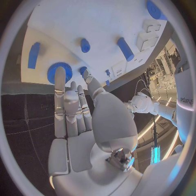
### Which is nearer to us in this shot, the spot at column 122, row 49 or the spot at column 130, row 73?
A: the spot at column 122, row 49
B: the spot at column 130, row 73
A

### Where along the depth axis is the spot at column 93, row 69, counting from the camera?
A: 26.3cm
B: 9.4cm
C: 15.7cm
C

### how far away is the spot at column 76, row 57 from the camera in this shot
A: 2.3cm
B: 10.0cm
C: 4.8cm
B

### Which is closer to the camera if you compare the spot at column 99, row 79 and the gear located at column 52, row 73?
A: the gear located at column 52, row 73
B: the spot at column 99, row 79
A

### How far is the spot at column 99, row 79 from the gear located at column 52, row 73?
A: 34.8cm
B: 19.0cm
B

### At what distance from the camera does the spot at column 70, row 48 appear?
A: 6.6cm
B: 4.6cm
A

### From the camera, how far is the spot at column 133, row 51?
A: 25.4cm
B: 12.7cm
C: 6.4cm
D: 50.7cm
B

